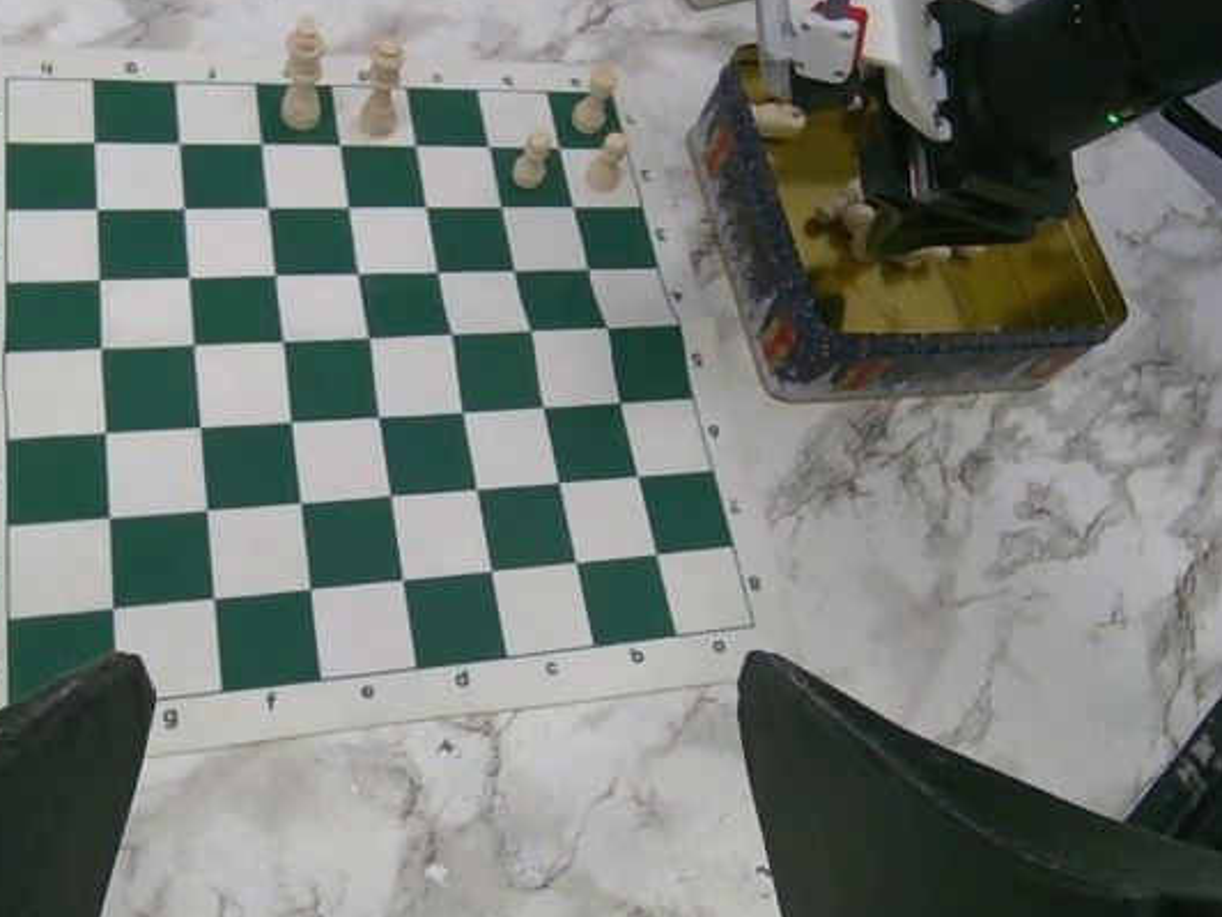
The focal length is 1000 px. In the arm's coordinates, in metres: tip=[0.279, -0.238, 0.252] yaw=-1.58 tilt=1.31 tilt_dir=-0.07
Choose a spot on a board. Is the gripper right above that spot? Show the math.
Board: pixel (347, 479)
Spot straight below the gripper: (337, 867)
Error right in the picture ~ -0.004 m
Error up in the picture ~ 0.154 m
Picture right, in the arm's axes = (cos(yaw), sin(yaw)) = (cos(-1.58), sin(-1.58)) = (-0.009, -1.000)
Picture up, in the arm's axes = (-sin(yaw), cos(yaw)) = (1.000, -0.009)
Move = error right * picture right + error up * picture up = -0.004 * (-0.009, -1.000) + 0.154 * (1.000, -0.009) = (0.154, 0.003) m
Goal = tip + move = (0.279, -0.238) + (0.154, 0.003) = (0.433, -0.235) m
Distance to move = sqrt(0.154**2 + 0.003**2) = 0.154 m
Lined up (within 0.02 m)? 0.154 >= 0.02, so no
